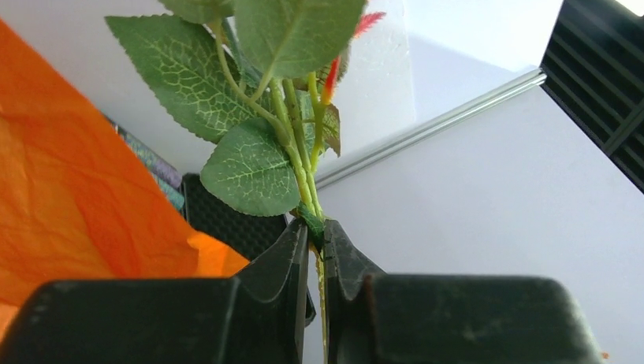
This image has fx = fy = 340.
distance from camera to point <348, 32>?
Answer: Point <348, 32> sits about 0.088 metres away.
How far does point <469, 103> sit from point <348, 32>?
Answer: Roughly 0.956 metres.
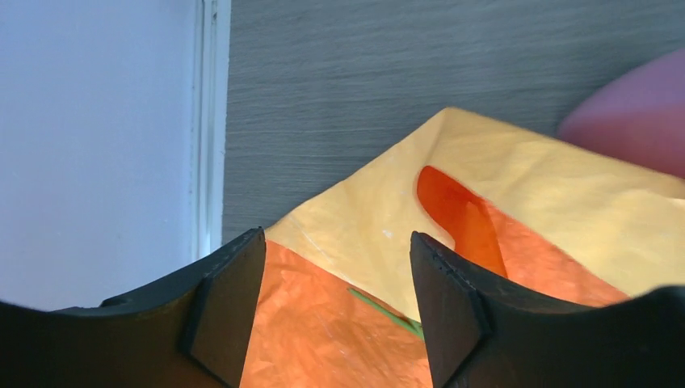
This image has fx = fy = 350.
distance from camera to point <77, 264>?
Answer: Point <77, 264> sits about 0.318 metres away.
How far does point <505, 83> sit from point <90, 39>?
Answer: Roughly 0.374 metres.
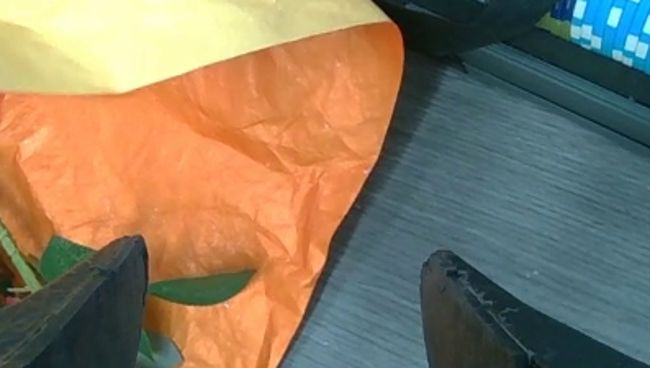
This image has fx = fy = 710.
distance from camera to point <161, 54>?
Answer: Point <161, 54> sits about 0.192 metres away.
How far does point <405, 365> sit from point <162, 102>?
Answer: Roughly 0.156 metres.
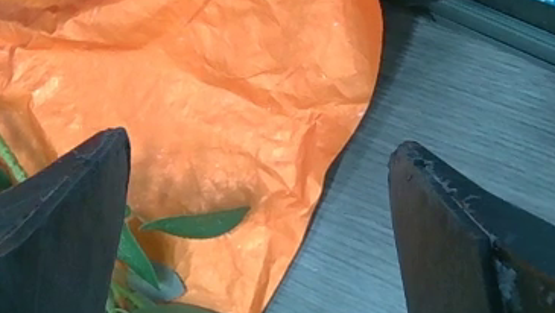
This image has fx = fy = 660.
distance from camera to point <266, 22>?
Answer: Point <266, 22> sits about 0.290 metres away.
How far does point <532, 46> sit from point <374, 75>?
Answer: Roughly 0.067 metres.
